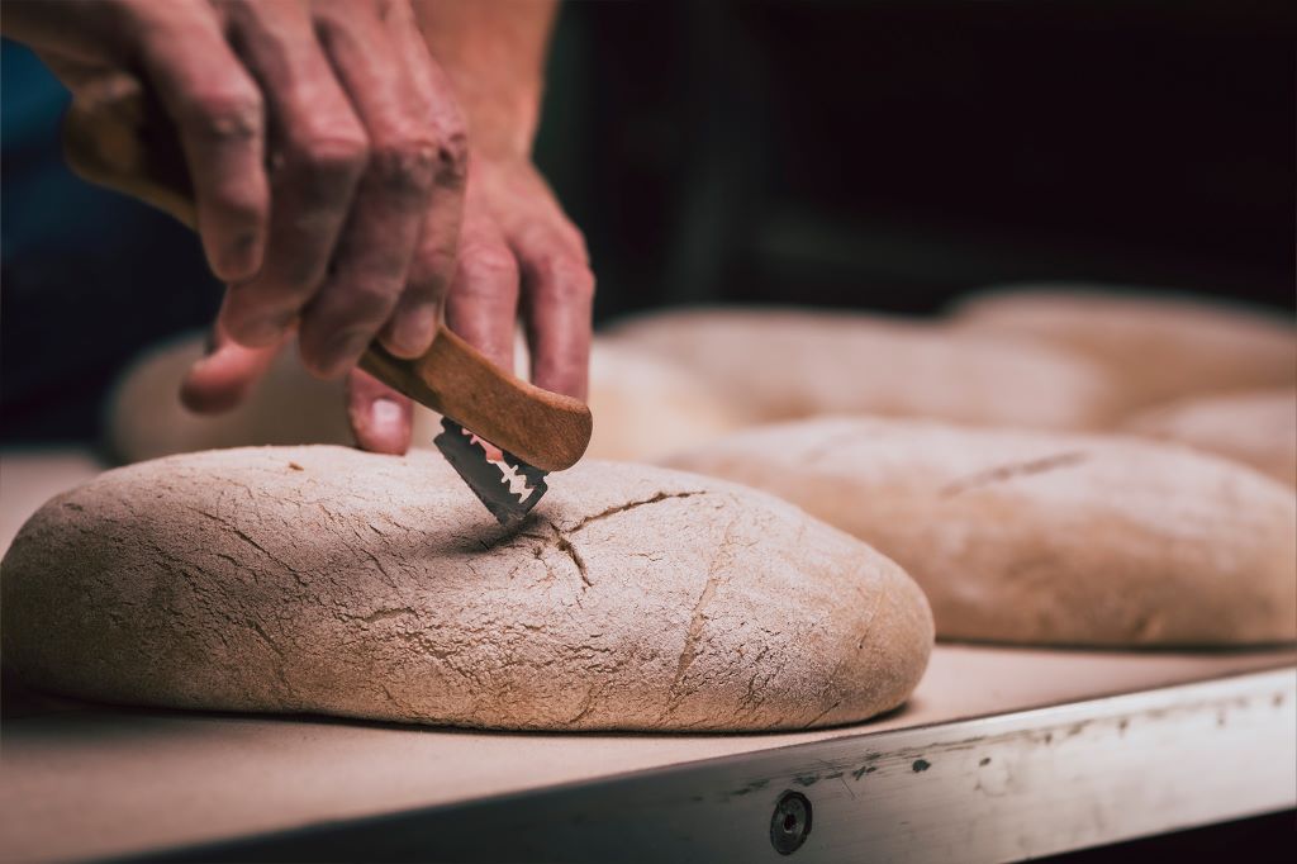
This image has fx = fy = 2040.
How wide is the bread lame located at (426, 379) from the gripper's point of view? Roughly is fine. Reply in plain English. Best guess: 1 in.
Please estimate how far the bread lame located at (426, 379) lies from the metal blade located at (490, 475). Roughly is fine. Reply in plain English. About 2 in.
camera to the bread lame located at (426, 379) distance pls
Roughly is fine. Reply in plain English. About 21 in from the camera.
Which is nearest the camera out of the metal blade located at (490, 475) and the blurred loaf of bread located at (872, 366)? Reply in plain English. The metal blade is closest.
